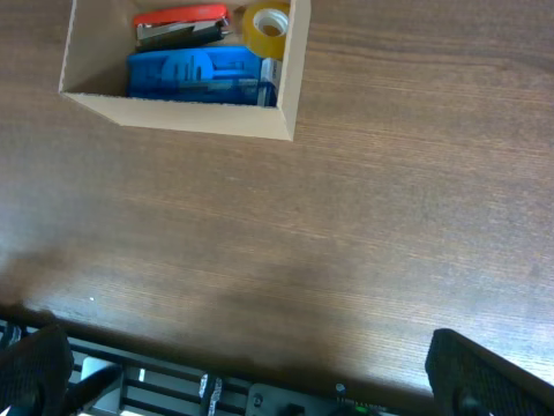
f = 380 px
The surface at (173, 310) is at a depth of 15.1in.
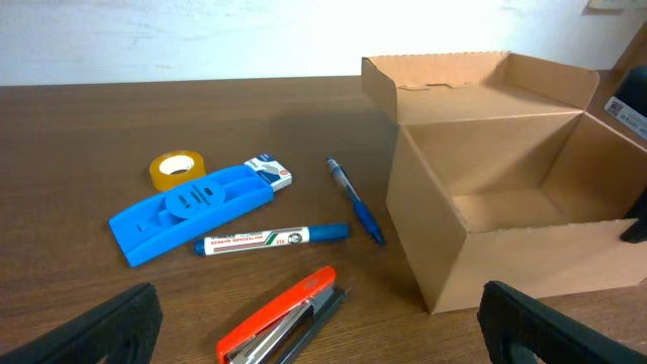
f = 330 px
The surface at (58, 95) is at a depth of 19.3in.
